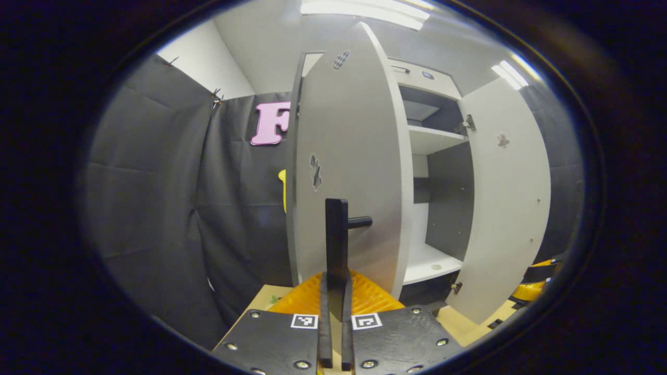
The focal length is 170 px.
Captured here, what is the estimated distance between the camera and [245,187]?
256 mm

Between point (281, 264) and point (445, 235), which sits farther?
point (281, 264)

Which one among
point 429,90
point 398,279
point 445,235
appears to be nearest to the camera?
point 398,279

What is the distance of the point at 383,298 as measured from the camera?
75 mm

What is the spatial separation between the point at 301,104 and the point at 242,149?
0.152 meters

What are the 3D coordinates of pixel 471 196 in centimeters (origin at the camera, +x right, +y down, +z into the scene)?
(13.7, 0.7, 12.3)

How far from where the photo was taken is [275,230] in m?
0.263

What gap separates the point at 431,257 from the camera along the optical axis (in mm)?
157

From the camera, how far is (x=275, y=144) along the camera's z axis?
268 mm

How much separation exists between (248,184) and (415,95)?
280mm

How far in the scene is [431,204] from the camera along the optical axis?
0.671 feet

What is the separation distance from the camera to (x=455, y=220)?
0.491ft

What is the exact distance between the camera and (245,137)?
25.9 centimetres

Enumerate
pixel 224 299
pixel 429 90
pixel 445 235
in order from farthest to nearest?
pixel 224 299 > pixel 445 235 > pixel 429 90

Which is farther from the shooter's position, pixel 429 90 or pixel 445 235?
pixel 445 235

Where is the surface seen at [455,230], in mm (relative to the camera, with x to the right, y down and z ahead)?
(139, 52, 146)

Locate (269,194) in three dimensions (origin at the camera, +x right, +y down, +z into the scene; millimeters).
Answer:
(-105, 7, 264)

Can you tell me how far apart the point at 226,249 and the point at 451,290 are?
0.351 meters

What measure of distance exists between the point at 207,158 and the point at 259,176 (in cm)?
11.8

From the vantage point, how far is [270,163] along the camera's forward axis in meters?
0.265

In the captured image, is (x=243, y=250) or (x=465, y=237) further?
(x=243, y=250)

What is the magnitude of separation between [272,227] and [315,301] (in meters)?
0.206

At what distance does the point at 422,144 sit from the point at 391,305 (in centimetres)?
17.2
